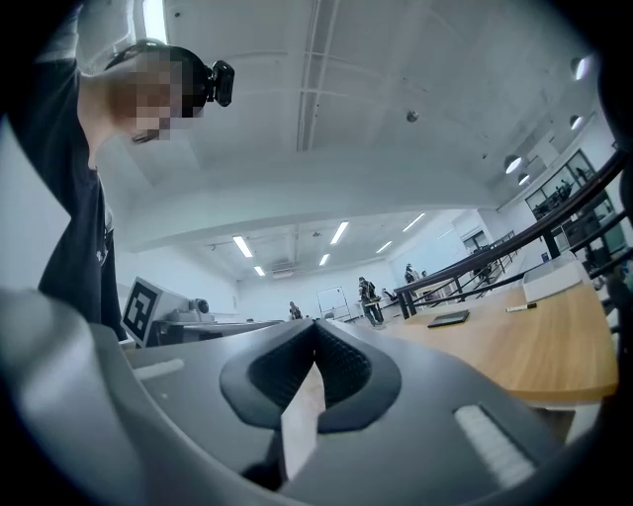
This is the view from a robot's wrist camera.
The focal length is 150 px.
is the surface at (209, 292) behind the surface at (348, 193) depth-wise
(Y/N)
Y
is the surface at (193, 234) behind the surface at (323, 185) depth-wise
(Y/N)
N
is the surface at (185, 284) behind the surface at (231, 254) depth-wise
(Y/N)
N
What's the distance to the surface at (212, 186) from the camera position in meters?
I'd say 1.81m.
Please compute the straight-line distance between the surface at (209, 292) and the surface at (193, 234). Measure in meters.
Roughly 3.51m in a straight line.
